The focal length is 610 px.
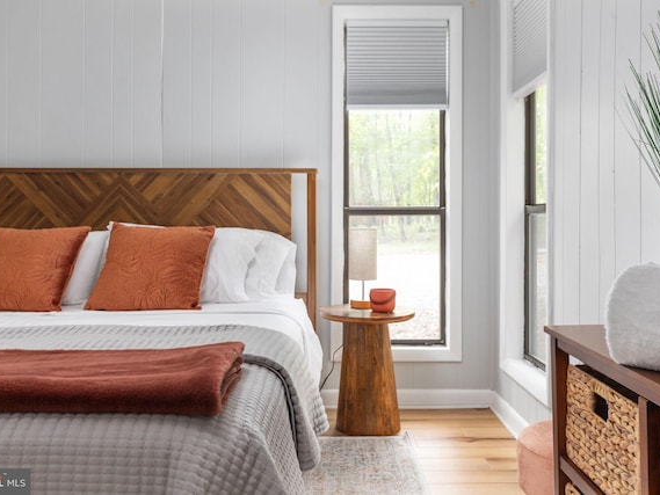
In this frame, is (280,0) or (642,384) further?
(280,0)

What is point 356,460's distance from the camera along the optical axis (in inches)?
105

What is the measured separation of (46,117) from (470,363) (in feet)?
9.08

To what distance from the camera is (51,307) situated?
2.63 m

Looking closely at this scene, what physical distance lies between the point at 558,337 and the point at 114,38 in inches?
117

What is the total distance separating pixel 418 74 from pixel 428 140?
377mm

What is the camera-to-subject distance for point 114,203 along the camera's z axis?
333 centimetres

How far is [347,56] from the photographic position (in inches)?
137

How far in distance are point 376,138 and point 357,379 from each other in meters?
1.40

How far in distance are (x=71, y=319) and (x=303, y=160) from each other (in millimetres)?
1576

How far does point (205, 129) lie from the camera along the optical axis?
3.43 meters

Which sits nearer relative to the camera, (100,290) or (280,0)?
(100,290)

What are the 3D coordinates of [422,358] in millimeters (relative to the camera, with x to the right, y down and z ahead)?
(527, 632, 3482)

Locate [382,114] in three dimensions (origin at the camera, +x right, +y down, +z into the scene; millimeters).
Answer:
(301, -770, 3540)

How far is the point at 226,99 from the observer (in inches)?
135

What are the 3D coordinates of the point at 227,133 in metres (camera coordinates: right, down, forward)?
(-0.57, -0.64, 3.43)

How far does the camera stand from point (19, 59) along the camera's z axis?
3.41m

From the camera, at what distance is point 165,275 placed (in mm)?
2664

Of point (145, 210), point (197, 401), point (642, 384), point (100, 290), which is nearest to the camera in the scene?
point (642, 384)

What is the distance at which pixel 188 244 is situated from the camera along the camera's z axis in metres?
2.77

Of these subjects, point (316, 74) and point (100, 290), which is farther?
point (316, 74)

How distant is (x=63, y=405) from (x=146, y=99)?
8.19ft

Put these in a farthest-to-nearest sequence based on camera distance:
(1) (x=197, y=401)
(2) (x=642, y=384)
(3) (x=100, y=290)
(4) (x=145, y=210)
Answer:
(4) (x=145, y=210) > (3) (x=100, y=290) > (1) (x=197, y=401) > (2) (x=642, y=384)
